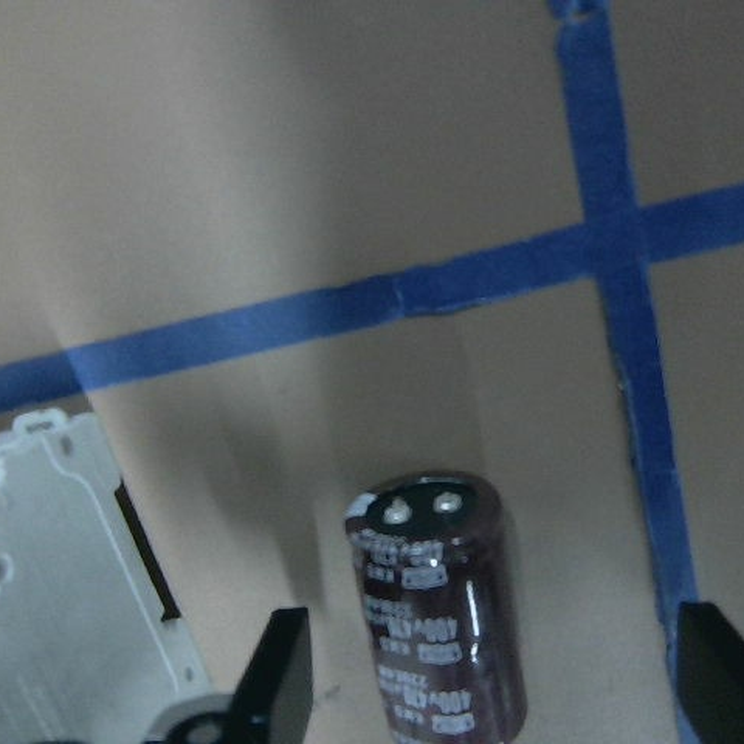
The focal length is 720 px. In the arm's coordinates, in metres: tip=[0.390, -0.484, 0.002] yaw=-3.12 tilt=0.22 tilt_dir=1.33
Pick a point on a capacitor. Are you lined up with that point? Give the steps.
Capacitor: at (423, 530)
Going straight down, the gripper lands at: (489, 632)
Gap right in the image ≈ -0.012 m
Gap up in the image ≈ 0.037 m
Image right, in the arm's axes = (cos(yaw), sin(yaw)) = (cos(-3.12), sin(-3.12)) = (-1.000, -0.022)
Image up, in the arm's axes = (-sin(yaw), cos(yaw)) = (0.022, -1.000)
Move = gap right × image right + gap up × image up = -0.012 × (-1.000, -0.022) + 0.037 × (0.022, -1.000) = (0.013, -0.037) m
Target = tip + move = (0.390, -0.484) + (0.013, -0.037) = (0.403, -0.521) m
Length of the move = √(0.013² + (-0.037)²) = 0.039 m
Lined up (within 0.02 m)? 0.039 ≥ 0.02, so no
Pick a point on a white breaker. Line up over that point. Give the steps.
White breaker: at (55, 644)
Going straight down, the gripper lands at: (489, 632)
Gap right in the image ≈ -0.076 m
Gap up in the image ≈ 0.023 m
Image right, in the arm's axes = (cos(yaw), sin(yaw)) = (cos(-3.12), sin(-3.12)) = (-1.000, -0.022)
Image up, in the arm's axes = (-sin(yaw), cos(yaw)) = (0.022, -1.000)
Move = gap right × image right + gap up × image up = -0.076 × (-1.000, -0.022) + 0.023 × (0.022, -1.000) = (0.077, -0.021) m
Target = tip + move = (0.390, -0.484) + (0.077, -0.021) = (0.467, -0.505) m
Length of the move = √(0.077² + (-0.021)²) = 0.080 m
Already lined up (within 0.02 m)? 0.080 ≥ 0.02, so no
